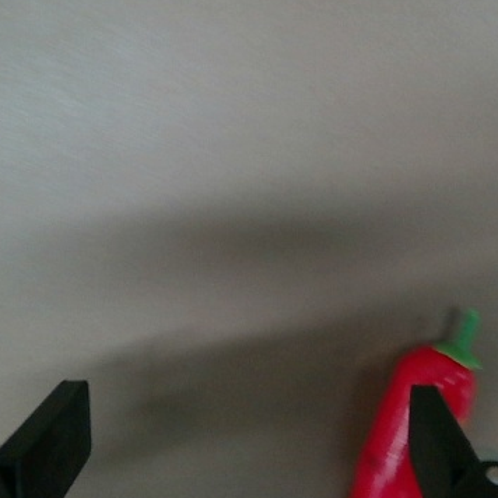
Question: Can you tell me how I should move the hand, sideways, vertically and forward or back, to get to the shiny red chili pepper at (385, 491)?
A: left by 1.9 inches, up by 2.3 inches, forward by 1.5 inches
B: right by 1.9 inches, up by 2.3 inches, forward by 1.5 inches
C: right by 1.9 inches, down by 2.3 inches, forward by 1.5 inches
D: left by 1.9 inches, down by 2.3 inches, forward by 1.5 inches
Answer: C

